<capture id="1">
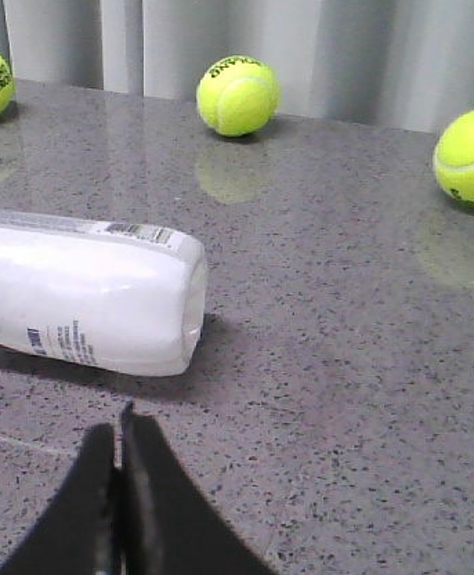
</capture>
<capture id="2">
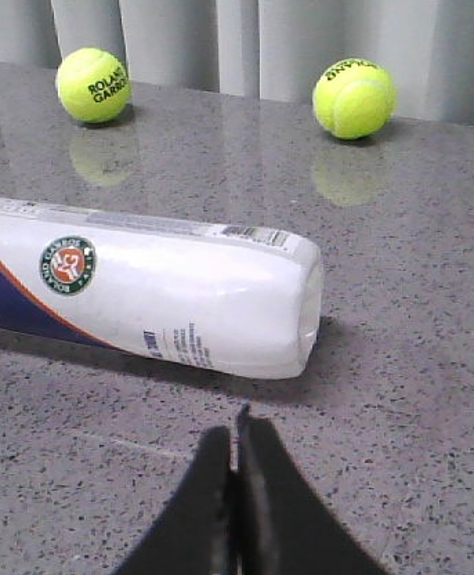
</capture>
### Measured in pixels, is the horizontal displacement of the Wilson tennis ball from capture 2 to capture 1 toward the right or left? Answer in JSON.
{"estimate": "left"}

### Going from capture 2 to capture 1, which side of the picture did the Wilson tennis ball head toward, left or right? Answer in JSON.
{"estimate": "left"}

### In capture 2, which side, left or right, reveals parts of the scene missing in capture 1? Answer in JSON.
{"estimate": "left"}

